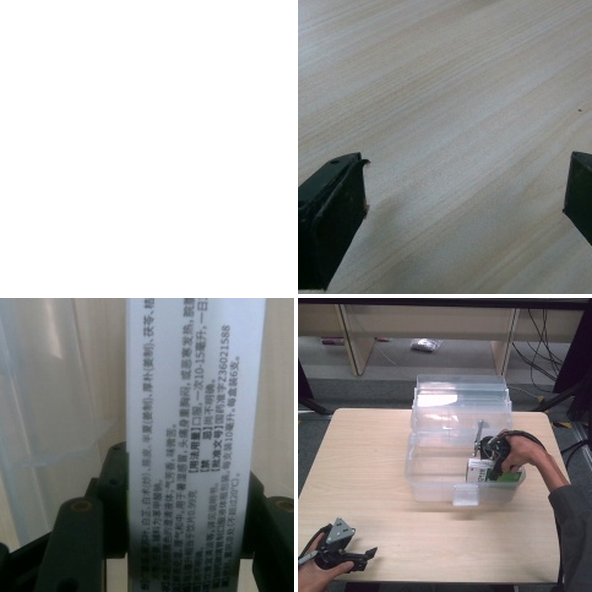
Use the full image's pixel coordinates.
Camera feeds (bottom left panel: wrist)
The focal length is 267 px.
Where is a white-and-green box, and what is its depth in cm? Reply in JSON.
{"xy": [193, 420], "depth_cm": 6.2}
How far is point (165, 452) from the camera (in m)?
0.064
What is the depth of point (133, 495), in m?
0.067
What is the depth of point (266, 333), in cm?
16.3
